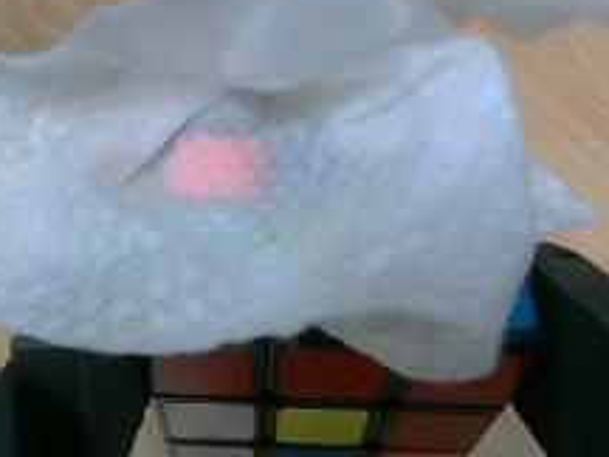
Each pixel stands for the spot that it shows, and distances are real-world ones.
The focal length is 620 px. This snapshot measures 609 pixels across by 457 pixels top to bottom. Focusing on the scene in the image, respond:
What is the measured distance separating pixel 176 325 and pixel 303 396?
2.8 centimetres

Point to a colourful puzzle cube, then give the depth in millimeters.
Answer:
[322, 424], 92 millimeters

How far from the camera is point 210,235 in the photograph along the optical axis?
71mm

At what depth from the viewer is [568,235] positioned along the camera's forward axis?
7.48 inches

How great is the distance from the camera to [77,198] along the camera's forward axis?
0.072m

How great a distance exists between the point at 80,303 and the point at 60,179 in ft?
0.055

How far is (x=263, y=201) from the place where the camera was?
0.237 ft

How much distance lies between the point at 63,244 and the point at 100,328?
0.036ft

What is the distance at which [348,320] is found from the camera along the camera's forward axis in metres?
0.072

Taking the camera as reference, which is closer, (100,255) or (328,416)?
(100,255)

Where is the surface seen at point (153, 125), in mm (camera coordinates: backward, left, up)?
(-76, 19, 13)

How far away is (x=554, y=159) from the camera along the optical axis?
207 millimetres

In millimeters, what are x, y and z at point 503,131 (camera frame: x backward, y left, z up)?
(-70, -22, 11)

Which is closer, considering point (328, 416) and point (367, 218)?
point (367, 218)

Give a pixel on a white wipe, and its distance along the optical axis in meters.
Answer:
[232,229], 0.071 meters

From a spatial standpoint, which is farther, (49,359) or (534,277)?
(534,277)

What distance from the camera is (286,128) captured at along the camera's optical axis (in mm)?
75

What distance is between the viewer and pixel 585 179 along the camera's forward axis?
0.667 feet

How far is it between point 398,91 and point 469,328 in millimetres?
29
